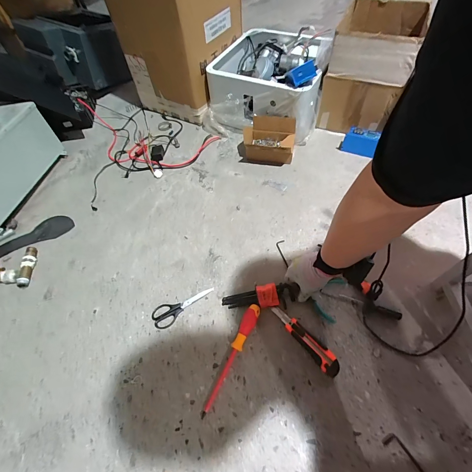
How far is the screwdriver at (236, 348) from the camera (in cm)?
60.4
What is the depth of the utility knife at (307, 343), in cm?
61.9
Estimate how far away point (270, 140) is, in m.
0.914
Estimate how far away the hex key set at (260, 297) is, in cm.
67.4
